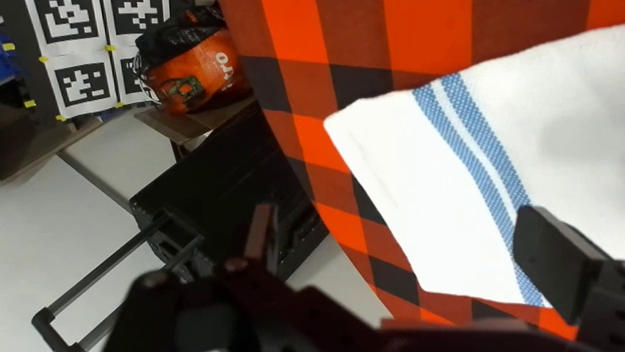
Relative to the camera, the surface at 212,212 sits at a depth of 1141 millimeters.
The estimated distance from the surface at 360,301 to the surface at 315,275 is 152 millimeters.
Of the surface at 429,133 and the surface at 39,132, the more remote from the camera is the surface at 39,132.
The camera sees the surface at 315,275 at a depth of 1325 millimeters.
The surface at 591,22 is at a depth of 160 millimeters.
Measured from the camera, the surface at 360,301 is 1278 millimeters away.
